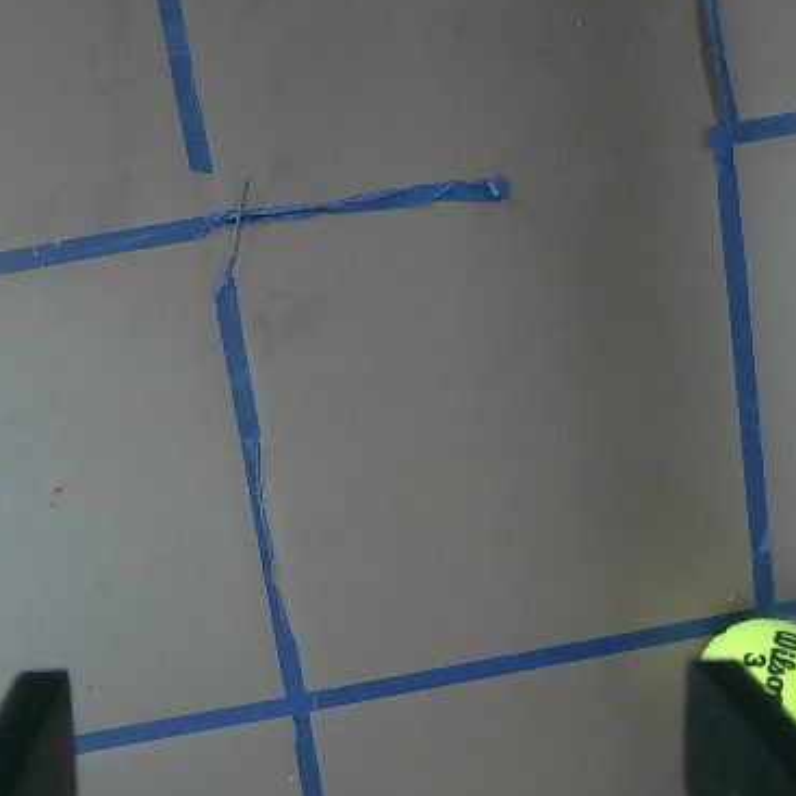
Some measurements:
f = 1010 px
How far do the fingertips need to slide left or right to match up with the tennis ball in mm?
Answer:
204 mm to the right.
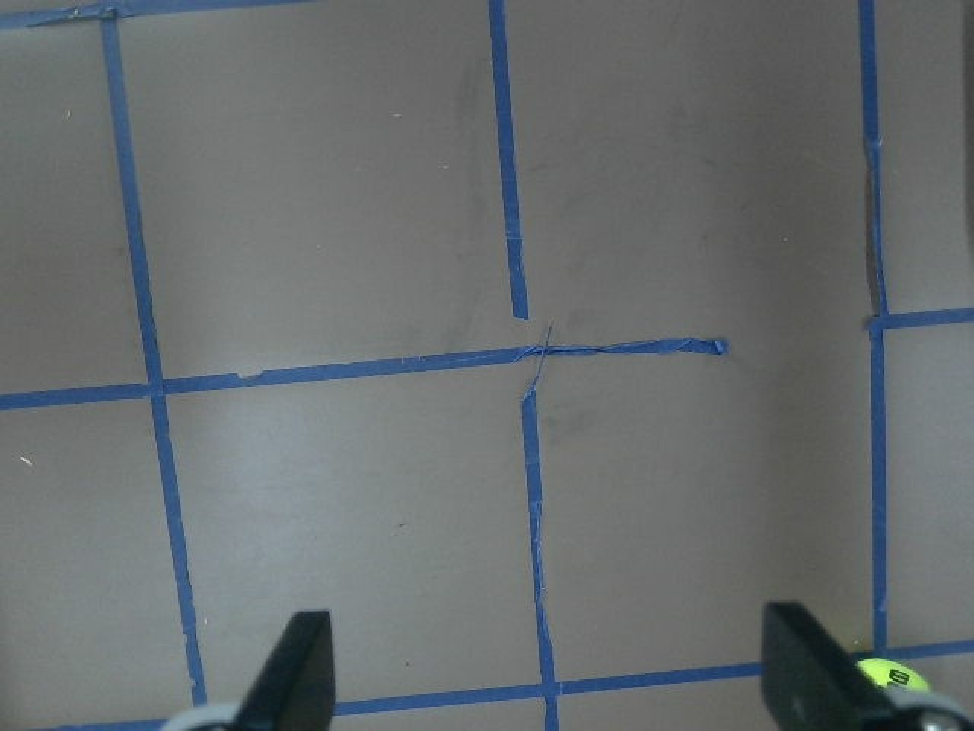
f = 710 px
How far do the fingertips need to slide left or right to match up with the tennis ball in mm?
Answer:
258 mm to the right.
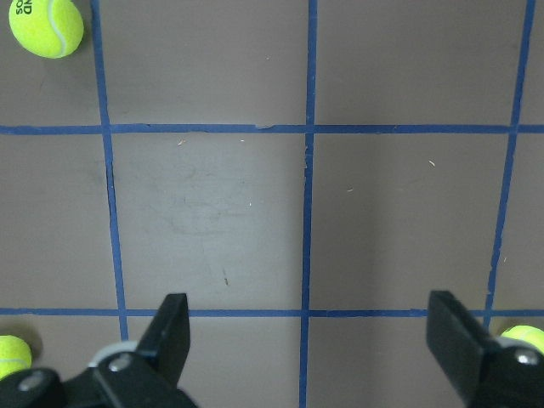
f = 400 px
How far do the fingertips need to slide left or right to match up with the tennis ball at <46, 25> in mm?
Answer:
245 mm to the left.
